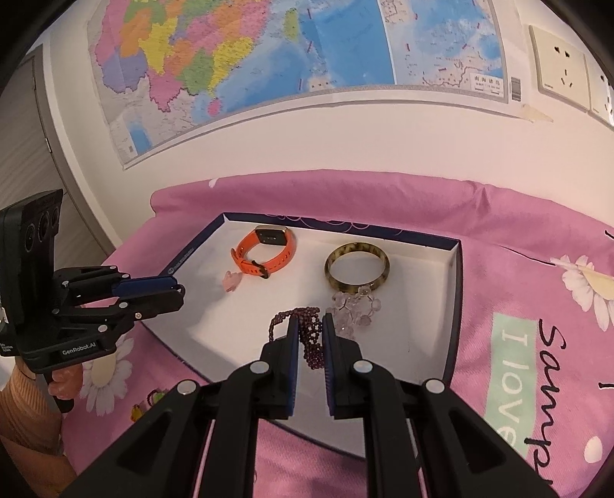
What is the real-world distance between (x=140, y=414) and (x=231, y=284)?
171 mm

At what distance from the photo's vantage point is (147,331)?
223mm

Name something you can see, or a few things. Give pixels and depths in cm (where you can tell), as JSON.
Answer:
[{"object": "orange watch", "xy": [265, 251], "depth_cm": 27.4}, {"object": "charm", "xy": [231, 282], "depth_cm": 24.4}, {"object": "mottled bangle", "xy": [357, 268]}, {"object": "dark red beaded bracelet", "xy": [309, 337]}, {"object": "clear bead bracelet", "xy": [355, 307]}]

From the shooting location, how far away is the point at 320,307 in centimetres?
20.2

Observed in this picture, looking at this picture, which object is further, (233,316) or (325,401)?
(233,316)

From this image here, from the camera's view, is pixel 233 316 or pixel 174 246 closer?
pixel 233 316

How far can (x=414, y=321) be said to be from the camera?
0.563 feet

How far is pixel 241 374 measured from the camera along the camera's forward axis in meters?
0.074

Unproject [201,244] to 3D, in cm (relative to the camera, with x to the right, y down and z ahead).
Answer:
(-14.3, -2.8, 29.2)

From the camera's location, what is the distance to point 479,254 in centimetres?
19.5

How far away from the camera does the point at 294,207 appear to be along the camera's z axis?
1.150 feet

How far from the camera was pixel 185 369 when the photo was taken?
181mm

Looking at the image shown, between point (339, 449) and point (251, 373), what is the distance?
0.097 meters

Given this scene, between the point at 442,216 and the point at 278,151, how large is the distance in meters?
0.250

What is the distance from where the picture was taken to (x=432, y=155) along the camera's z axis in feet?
0.767

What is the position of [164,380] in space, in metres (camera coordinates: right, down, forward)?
(-0.138, 0.110, 0.174)

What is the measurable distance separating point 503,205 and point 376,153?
0.176 metres

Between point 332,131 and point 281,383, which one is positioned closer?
point 281,383
